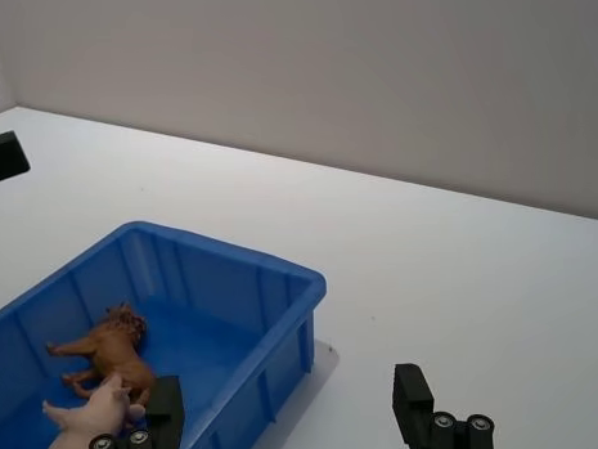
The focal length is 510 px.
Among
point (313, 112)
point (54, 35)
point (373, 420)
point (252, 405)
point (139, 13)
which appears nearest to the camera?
point (252, 405)

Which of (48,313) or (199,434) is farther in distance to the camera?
(48,313)

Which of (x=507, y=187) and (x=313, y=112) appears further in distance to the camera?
(x=313, y=112)

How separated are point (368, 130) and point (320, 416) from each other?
0.344 metres

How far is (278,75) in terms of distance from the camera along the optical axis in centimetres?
59.4

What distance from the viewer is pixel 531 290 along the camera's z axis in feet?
1.347

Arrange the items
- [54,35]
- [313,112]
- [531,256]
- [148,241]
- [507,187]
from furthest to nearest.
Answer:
[54,35] → [313,112] → [507,187] → [531,256] → [148,241]

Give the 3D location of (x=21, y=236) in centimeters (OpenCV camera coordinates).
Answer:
(-30.1, 1.2, 53.1)

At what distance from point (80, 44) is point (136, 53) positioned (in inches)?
4.53

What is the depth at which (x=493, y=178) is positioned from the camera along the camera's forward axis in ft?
1.727

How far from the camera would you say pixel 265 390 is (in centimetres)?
29.3

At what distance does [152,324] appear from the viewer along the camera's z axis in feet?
1.291

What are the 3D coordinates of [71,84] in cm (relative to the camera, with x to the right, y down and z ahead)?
(-36.0, -22.1, 79.3)

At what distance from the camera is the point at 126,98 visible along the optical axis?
74.2cm

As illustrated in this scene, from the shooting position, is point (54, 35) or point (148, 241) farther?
point (54, 35)

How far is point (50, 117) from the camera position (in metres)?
0.817

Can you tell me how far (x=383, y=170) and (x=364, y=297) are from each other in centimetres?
21.3

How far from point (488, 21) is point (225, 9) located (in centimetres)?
28.7

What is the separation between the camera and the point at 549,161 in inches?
19.32

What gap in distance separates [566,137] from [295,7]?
11.62 inches

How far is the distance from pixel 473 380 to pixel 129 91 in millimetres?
612

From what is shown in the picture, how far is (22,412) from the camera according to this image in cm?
32.4

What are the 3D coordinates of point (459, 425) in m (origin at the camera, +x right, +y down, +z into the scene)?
(0.047, 0.059, 0.148)
